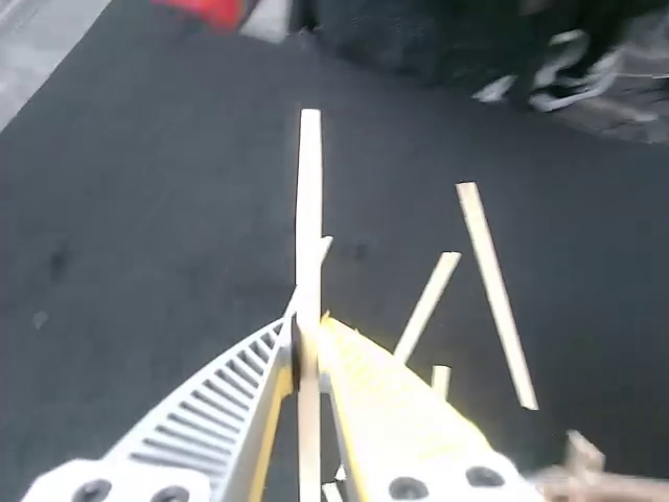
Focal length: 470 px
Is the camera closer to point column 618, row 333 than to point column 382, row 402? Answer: No.
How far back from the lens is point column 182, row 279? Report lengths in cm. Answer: 39.9 centimetres.
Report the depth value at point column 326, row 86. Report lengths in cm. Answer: 48.2 centimetres.
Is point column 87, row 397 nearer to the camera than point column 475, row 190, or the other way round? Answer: Point column 87, row 397.
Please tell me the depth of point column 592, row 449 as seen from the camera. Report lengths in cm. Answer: 33.9 centimetres.
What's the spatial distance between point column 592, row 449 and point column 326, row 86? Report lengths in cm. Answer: 38.7 centimetres.
